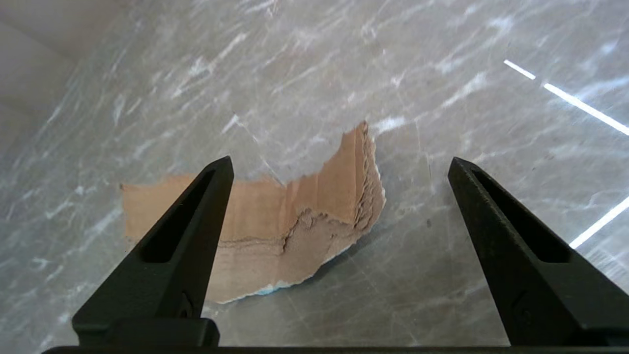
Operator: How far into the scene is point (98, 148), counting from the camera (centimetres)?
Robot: 29.0 centimetres
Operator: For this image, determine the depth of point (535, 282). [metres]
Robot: 0.072 metres
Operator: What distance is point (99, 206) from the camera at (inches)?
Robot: 10.2 inches
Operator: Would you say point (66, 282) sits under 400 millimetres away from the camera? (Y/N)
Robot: Y
